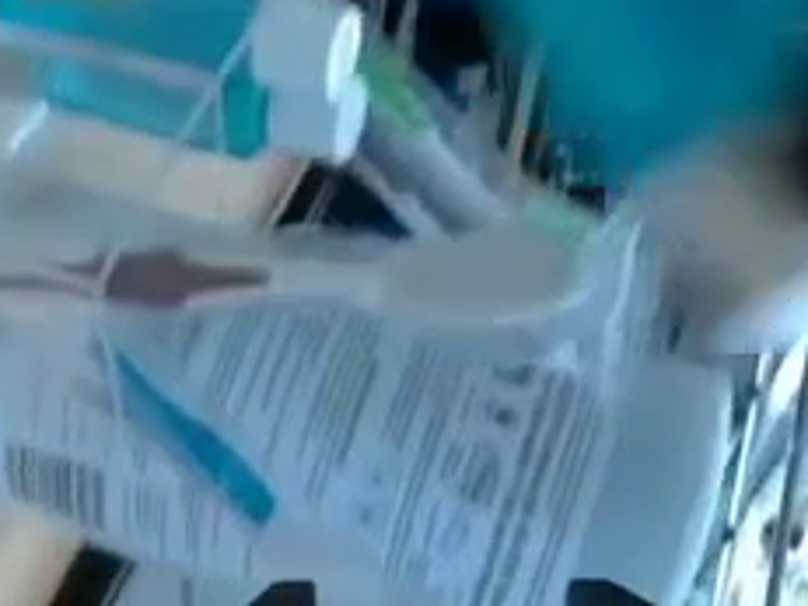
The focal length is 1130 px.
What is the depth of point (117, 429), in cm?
31.0
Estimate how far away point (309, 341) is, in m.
0.304
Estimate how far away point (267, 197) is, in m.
0.575
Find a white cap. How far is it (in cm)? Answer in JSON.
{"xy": [306, 33], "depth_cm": 25.6}
